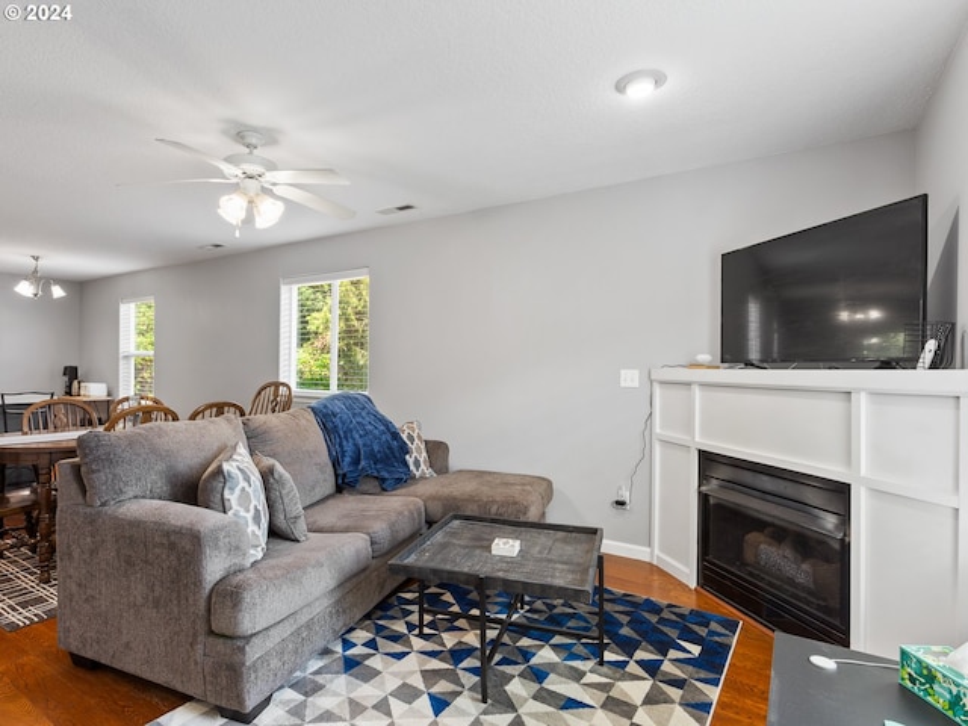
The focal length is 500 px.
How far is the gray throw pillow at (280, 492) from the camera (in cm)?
220.5
